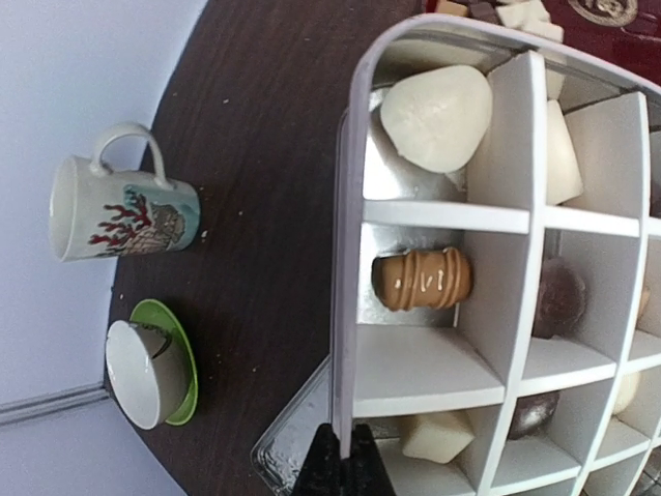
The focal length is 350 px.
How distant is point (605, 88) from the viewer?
0.079 metres

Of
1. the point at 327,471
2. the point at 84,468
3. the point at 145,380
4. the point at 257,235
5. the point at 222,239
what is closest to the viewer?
the point at 327,471

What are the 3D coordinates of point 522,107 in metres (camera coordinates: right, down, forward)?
(0.049, -0.036, 0.075)

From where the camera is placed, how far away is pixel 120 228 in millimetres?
260

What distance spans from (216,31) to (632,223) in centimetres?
43.2

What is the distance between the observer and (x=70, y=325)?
44.5 cm

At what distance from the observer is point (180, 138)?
367mm

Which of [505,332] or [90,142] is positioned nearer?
[505,332]

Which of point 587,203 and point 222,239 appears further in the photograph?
point 222,239

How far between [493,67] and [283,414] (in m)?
0.294

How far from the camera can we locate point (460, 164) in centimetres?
9.9

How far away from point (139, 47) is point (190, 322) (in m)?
0.355

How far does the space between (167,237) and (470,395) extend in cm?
30.8

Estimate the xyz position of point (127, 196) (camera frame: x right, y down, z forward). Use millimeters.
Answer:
(-173, -45, 262)

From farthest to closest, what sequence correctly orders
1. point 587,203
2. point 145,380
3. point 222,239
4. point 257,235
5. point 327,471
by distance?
point 145,380, point 222,239, point 257,235, point 587,203, point 327,471

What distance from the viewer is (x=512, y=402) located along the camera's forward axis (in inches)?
3.15

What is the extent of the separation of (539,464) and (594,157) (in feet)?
0.367

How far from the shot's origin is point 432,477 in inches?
3.71

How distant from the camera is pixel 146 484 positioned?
41.4 cm

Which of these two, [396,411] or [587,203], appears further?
[587,203]

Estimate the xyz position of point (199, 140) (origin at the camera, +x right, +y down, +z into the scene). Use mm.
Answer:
(-142, -117, 348)

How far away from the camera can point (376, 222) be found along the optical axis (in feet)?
0.239

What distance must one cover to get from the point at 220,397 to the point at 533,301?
33.3 centimetres
